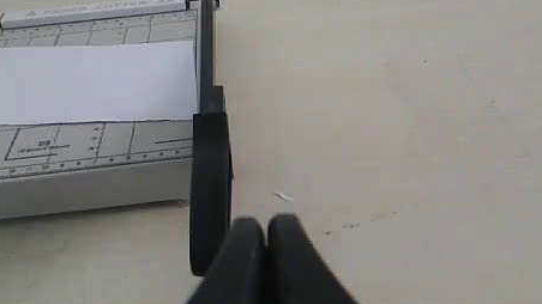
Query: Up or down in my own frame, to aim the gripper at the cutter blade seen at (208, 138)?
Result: Down.
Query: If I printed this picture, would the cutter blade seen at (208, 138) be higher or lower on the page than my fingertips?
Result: Higher.
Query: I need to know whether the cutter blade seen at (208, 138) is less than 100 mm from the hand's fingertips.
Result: No.
